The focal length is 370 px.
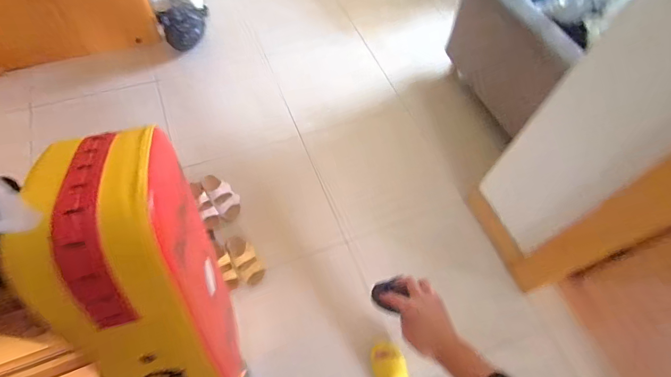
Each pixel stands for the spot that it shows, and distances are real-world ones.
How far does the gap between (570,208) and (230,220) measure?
1.346m

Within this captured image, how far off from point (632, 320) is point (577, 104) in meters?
0.965

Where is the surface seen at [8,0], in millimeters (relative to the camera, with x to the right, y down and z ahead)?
(-1491, -857, 1680)

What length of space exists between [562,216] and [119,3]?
227.2 cm

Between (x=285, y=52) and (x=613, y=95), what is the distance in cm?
164.3

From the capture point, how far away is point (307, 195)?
1.628 meters

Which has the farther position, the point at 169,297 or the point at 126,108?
the point at 126,108

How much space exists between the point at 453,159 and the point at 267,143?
0.866 m

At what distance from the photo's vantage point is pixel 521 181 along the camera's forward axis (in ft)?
4.822

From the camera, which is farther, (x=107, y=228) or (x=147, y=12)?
(x=147, y=12)

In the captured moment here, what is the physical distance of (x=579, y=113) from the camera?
1.187 meters

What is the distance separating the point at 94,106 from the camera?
1.834 metres

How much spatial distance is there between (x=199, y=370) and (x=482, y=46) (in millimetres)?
1753

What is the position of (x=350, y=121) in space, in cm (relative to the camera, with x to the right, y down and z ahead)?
(7.9, -34.9, 192.9)

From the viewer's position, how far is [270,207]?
62.67 inches

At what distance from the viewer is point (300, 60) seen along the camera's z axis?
2135 mm

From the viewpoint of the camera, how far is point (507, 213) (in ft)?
5.099

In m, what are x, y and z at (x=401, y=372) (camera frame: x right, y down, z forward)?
(0.229, 0.643, 1.286)

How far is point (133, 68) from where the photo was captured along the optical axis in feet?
6.596

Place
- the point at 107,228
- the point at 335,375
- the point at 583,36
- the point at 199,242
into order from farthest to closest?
the point at 583,36
the point at 335,375
the point at 199,242
the point at 107,228

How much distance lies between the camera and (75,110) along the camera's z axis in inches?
71.62

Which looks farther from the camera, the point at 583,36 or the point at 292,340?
the point at 583,36

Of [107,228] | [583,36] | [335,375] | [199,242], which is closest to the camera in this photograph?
[107,228]
